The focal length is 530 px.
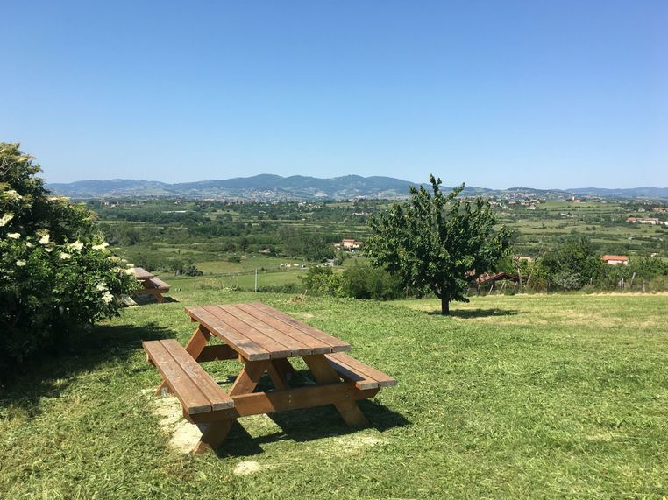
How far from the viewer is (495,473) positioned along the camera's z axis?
3.70 m

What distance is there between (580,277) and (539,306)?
24.7 m

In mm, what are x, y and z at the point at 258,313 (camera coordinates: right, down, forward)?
(-854, 723, 5921)

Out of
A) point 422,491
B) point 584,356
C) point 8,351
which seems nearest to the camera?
point 422,491

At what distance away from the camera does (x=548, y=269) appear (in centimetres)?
4689

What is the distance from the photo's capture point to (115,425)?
470cm

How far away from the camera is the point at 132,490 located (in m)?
3.47

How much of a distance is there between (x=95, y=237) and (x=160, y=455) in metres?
4.91

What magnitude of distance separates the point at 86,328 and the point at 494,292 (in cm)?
3016

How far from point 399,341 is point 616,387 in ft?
10.7

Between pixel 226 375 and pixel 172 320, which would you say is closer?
pixel 226 375

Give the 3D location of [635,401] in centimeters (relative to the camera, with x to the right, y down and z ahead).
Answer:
(302, 152, 524)

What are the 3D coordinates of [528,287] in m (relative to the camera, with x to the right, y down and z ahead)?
(12.22, 2.38, 32.98)

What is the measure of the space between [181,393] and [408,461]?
5.80 feet

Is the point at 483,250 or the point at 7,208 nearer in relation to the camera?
the point at 7,208

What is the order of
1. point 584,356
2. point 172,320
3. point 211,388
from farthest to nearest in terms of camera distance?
point 172,320 > point 584,356 > point 211,388

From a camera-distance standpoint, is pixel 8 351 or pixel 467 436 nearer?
pixel 467 436

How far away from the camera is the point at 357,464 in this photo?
3.86 metres

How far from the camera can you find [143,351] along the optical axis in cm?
737

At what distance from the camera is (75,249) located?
703 centimetres

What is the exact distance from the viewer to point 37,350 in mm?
6685

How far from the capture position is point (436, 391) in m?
5.60

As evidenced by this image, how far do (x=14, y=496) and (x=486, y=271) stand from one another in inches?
541
